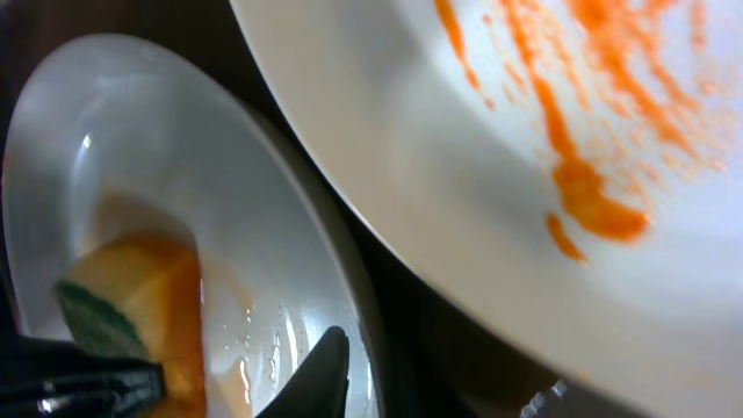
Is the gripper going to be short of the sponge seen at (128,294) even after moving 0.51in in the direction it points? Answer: Yes
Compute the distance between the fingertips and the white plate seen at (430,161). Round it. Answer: Approximately 2in
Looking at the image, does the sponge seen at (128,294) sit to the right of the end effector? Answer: No
